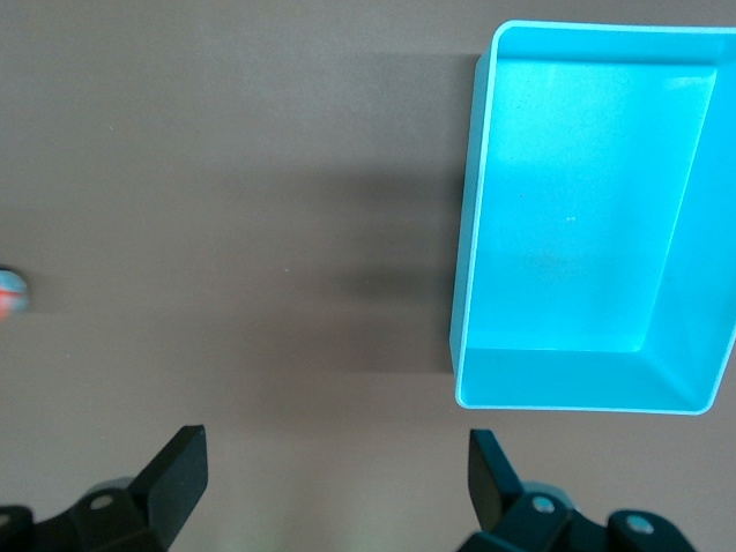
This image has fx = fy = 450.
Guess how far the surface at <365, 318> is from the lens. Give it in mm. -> 499
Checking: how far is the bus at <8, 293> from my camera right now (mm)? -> 485
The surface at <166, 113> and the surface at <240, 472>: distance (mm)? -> 435
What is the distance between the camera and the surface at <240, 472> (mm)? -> 572
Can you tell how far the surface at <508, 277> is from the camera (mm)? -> 478
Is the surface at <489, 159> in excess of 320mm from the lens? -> yes
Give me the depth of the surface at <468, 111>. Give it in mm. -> 427
